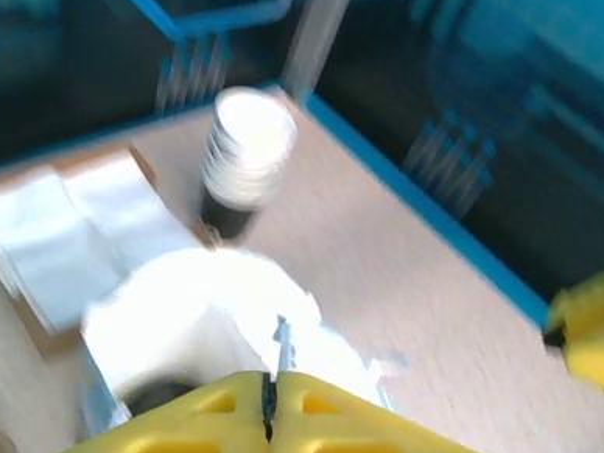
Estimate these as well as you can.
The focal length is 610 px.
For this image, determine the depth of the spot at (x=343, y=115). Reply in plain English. Around 104.4 centimetres.
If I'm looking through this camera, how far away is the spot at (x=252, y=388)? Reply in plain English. 8.5 centimetres or so.
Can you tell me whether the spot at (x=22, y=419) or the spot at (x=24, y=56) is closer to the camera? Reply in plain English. The spot at (x=22, y=419) is closer.
